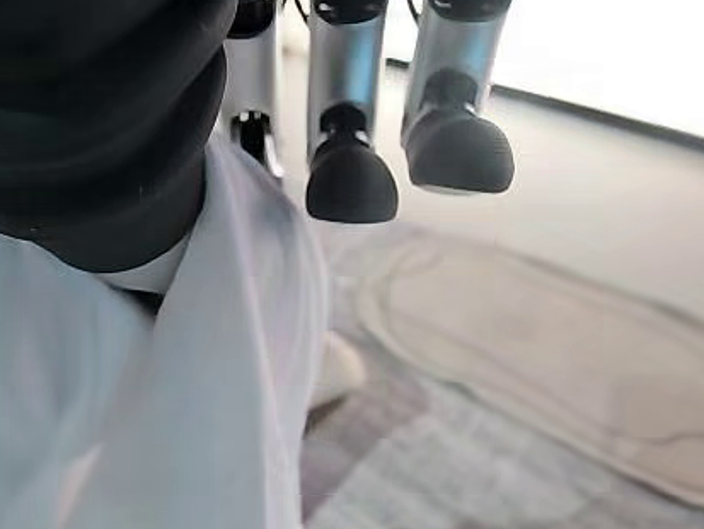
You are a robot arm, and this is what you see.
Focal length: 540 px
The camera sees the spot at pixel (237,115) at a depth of 10.9 centimeters.
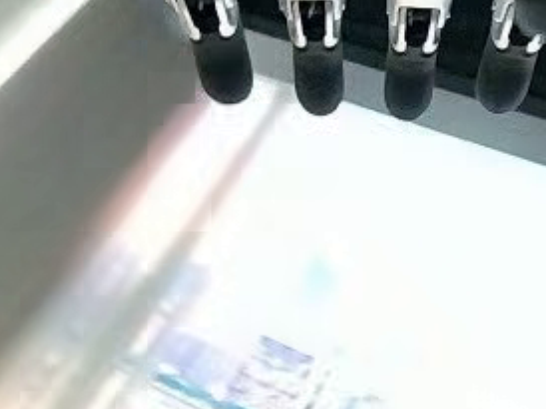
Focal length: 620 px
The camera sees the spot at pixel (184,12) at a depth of 15.2 centimeters.
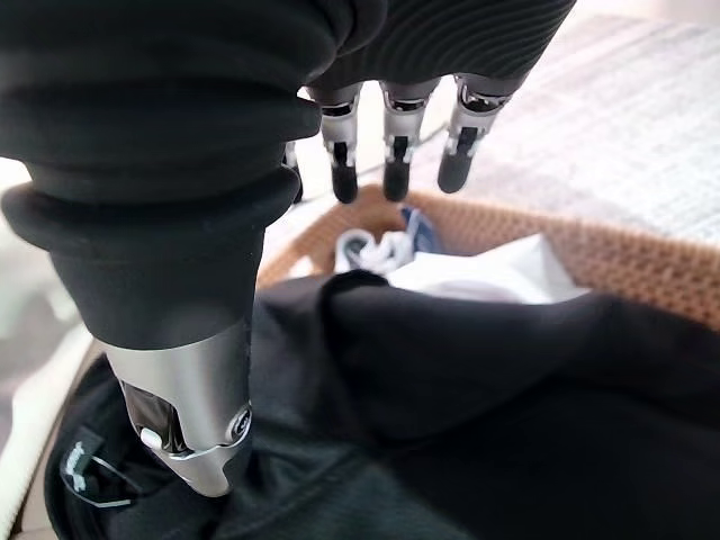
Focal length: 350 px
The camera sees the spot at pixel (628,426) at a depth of 11.4 centimeters.
